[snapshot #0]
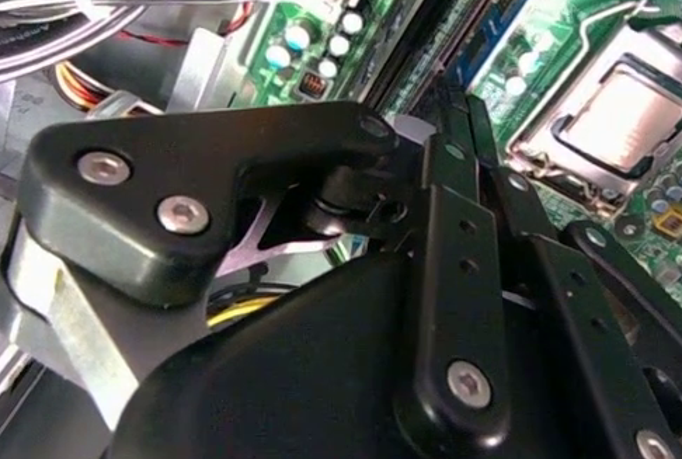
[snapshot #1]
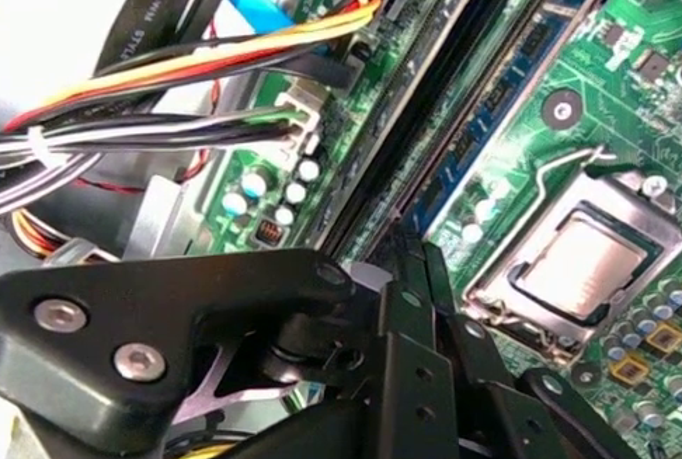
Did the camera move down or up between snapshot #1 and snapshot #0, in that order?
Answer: down
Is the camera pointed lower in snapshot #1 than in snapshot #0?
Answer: no
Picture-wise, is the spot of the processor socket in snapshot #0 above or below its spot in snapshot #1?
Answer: above
